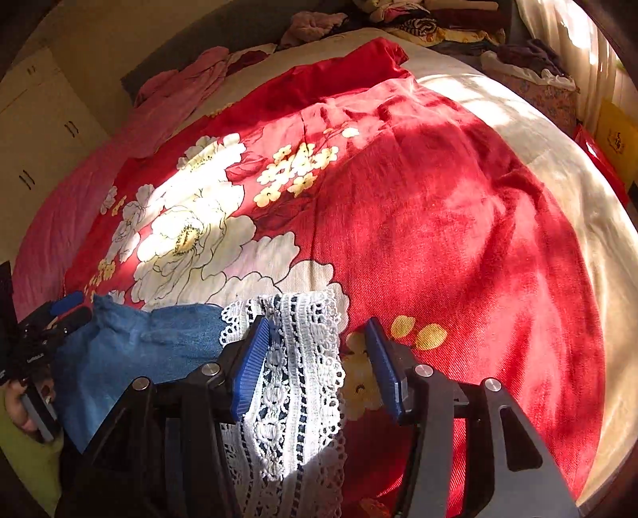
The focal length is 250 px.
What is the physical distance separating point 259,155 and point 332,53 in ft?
2.28

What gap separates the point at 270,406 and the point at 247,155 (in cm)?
28.0

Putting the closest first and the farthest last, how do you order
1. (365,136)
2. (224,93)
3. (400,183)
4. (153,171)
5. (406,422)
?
(406,422), (400,183), (365,136), (153,171), (224,93)

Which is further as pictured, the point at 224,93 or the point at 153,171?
the point at 224,93

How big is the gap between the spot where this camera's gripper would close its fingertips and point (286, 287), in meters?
0.03

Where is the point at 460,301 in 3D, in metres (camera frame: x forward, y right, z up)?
(0.107, 0.073, -0.020)

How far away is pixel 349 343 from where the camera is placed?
122 mm

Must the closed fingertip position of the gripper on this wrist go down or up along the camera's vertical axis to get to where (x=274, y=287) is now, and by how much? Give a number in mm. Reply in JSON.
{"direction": "up", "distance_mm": 20}

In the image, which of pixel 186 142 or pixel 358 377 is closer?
pixel 358 377

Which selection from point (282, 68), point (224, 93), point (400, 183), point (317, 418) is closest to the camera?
point (317, 418)

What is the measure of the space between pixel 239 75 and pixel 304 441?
142.8 cm

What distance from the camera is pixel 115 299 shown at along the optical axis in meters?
0.23

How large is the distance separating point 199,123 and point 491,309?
544 millimetres

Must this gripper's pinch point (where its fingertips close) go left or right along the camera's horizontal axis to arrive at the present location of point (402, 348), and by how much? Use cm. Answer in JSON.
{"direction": "right", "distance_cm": 3.3}

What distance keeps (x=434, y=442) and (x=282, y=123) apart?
355 mm

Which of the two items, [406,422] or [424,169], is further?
[424,169]

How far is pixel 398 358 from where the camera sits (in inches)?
3.26

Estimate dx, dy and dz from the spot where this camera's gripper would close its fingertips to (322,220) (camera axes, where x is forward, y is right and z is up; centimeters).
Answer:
(3.2, 0.3, 6.4)

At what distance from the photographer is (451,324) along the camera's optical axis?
102mm

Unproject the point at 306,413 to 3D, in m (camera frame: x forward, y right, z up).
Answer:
(0.095, -0.005, -0.068)

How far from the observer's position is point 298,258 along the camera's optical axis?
15.5cm

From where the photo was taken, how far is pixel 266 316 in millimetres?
120

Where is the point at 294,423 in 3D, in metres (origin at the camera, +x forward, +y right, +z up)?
(0.092, -0.010, -0.073)

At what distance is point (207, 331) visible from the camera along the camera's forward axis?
13.3cm

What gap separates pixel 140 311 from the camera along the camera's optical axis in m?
0.17

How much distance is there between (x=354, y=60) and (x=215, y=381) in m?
0.42

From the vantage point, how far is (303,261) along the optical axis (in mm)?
152
